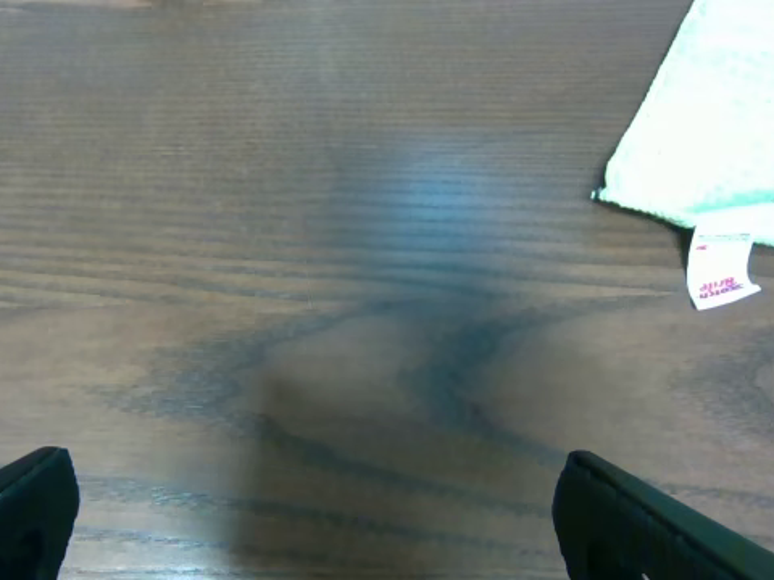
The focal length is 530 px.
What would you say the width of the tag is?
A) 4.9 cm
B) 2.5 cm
B) 2.5 cm
